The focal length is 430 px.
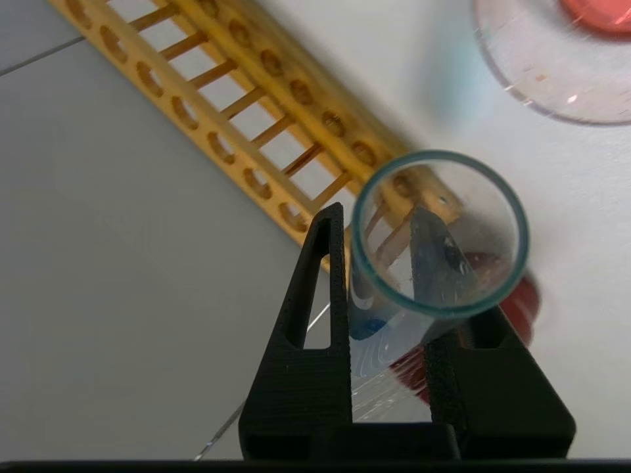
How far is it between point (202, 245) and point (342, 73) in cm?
24.4

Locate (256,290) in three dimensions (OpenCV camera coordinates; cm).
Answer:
(-6.1, 5.6, 44.4)

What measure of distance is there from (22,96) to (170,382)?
315mm

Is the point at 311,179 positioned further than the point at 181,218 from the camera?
No

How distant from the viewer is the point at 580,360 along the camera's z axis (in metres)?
0.30

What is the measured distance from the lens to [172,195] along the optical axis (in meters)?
0.45

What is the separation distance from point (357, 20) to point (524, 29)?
0.10 metres

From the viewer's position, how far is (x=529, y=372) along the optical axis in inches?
2.93

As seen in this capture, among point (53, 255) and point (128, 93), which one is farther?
point (128, 93)

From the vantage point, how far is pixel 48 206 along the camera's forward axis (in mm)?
409

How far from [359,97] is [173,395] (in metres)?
0.30

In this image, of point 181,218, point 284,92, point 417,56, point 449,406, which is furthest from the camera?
point 181,218

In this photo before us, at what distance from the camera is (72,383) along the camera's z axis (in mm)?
371

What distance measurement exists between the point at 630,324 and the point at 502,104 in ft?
0.54

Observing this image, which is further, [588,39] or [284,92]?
[284,92]

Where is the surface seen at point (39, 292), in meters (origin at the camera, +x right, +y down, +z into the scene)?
(-0.241, 0.048, 0.385)

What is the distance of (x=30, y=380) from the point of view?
363 mm

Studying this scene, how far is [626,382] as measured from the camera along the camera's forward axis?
0.944 ft

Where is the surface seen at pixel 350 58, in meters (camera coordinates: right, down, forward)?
(0.022, -0.109, 0.259)

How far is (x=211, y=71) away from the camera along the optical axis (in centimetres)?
30.0

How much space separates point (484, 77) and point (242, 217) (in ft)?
1.01

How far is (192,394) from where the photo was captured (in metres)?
0.40

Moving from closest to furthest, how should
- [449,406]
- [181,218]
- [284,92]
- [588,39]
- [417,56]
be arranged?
1. [449,406]
2. [588,39]
3. [417,56]
4. [284,92]
5. [181,218]
